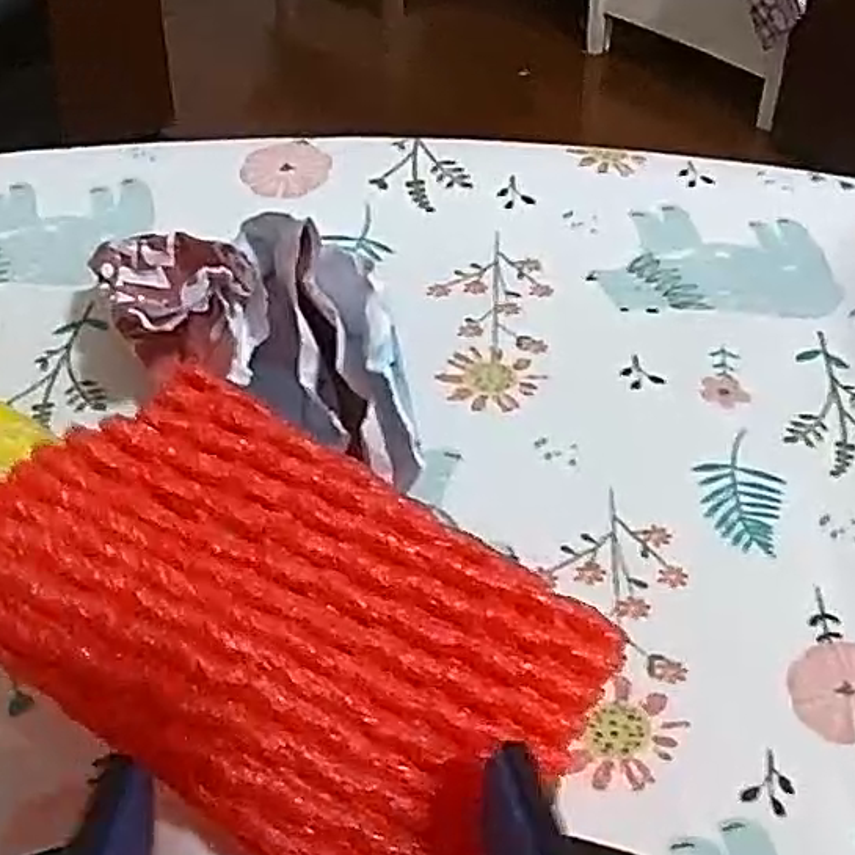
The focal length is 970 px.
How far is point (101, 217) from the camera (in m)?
0.241
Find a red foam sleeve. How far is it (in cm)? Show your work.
Position in the image: (218, 592)
Edges: (169, 787), (377, 479)
Size in the image = sqrt((377 - 169)^2 + (787 - 479)^2) = 372 px
Physical size: about 5.4 cm
Distance from the camera = focal length * physical size / size in the image = 970 * 5.4 / 372 = 14.1 cm
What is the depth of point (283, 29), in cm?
163.1
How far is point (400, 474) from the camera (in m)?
0.170
